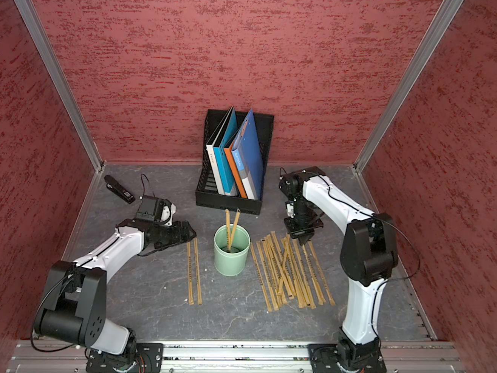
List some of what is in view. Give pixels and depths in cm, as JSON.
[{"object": "paper wrapped straw left side", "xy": [199, 301], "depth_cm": 85.4}, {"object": "paper wrapped straw eleventh", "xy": [290, 295], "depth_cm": 84.9}, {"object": "green metal cup", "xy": [233, 263], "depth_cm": 86.7}, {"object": "orange book", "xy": [228, 149], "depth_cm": 86.9}, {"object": "blue folder", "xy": [246, 142], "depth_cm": 90.7}, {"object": "teal book", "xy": [223, 167], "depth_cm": 91.1}]
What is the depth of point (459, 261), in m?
0.760
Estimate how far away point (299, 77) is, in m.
0.938
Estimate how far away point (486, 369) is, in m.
0.687
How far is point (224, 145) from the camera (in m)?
0.878
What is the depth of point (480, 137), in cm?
70.0
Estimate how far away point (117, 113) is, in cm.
106.1
